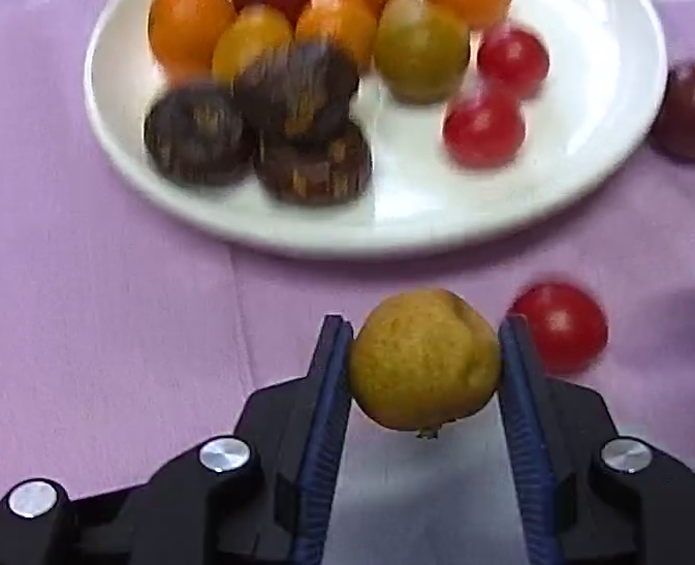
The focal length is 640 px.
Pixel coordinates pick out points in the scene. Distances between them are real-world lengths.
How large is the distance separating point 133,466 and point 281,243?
88 mm

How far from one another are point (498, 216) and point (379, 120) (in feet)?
0.29

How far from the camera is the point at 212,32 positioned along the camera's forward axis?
0.25 meters

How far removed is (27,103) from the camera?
283mm

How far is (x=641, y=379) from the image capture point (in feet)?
0.63

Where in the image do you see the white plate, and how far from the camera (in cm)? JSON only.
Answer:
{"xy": [596, 18], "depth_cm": 26.8}

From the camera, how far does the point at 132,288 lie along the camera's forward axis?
0.743 ft

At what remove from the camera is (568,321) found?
0.597 feet

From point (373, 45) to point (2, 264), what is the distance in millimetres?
180

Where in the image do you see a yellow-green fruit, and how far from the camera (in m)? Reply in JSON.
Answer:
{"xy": [425, 373], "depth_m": 0.105}

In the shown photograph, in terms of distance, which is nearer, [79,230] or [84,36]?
[79,230]

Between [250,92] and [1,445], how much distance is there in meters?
0.15

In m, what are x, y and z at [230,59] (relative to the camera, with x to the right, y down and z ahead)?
(-0.047, -0.085, 0.234)

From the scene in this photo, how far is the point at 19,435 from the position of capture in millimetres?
199

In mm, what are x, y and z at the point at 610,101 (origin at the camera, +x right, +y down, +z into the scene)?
(108, -72, 237)

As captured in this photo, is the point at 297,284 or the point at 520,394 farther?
the point at 297,284

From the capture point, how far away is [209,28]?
0.808 ft

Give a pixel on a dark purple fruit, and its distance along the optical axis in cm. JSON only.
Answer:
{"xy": [694, 112], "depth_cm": 21.7}

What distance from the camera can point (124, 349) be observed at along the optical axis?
21.4 cm

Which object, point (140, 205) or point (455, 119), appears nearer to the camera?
point (455, 119)
